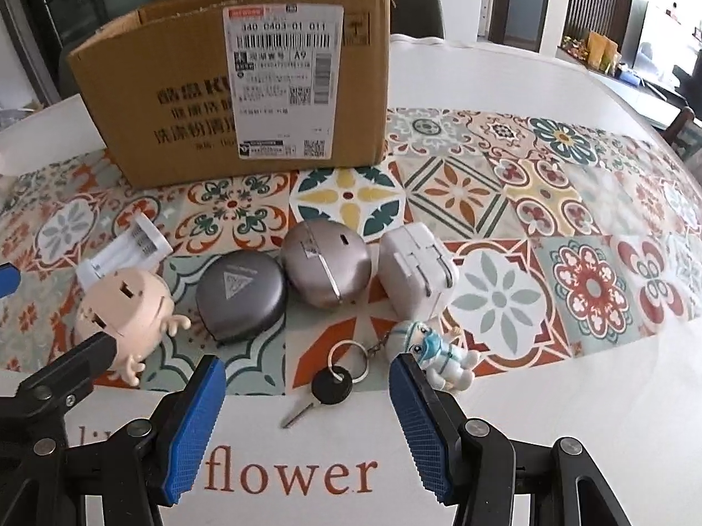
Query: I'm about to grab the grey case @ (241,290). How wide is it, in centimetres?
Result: Around 5.2 centimetres, I'd say.
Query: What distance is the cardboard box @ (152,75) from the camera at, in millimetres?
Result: Approximately 193 millimetres.
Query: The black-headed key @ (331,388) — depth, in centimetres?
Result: Roughly 17.3 centimetres from the viewpoint.
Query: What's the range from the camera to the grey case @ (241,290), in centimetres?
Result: Roughly 18.8 centimetres from the viewpoint.
